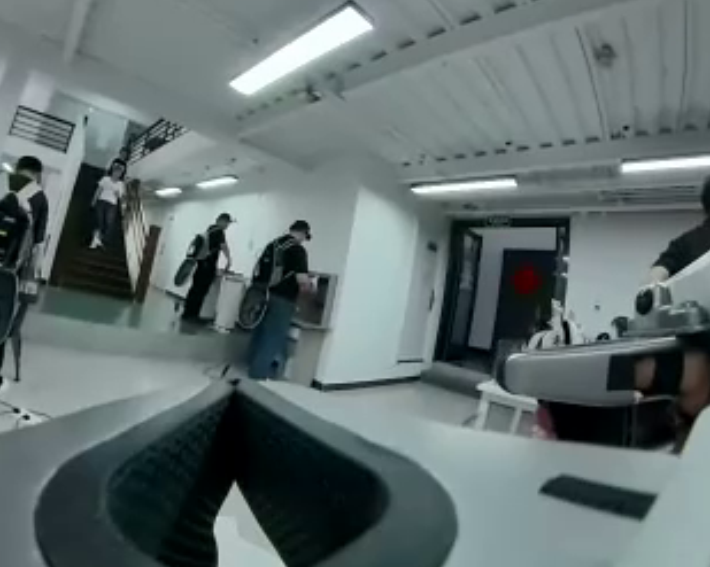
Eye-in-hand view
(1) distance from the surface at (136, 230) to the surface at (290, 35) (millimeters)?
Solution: 4041 mm
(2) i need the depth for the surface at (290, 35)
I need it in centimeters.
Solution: 211.4 cm
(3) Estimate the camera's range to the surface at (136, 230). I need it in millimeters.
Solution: 4606 mm
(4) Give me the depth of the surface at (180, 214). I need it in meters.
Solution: 6.022 m
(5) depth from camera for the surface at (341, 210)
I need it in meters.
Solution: 4.137 m
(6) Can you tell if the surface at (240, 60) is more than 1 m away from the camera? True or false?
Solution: True
